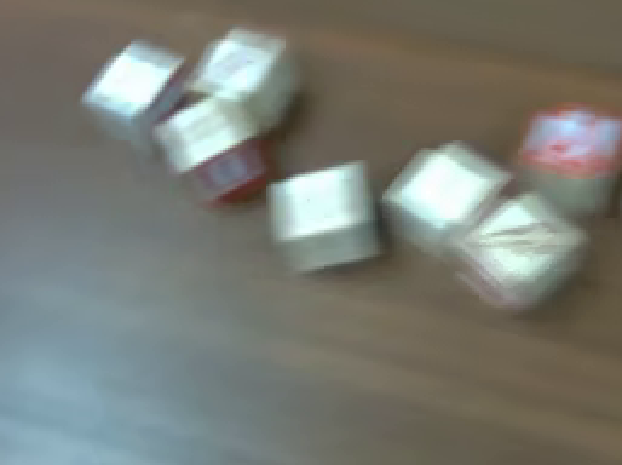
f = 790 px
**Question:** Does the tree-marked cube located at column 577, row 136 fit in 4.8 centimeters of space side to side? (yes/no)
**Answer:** yes

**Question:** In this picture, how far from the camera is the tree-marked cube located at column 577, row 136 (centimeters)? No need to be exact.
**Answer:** 30 centimeters

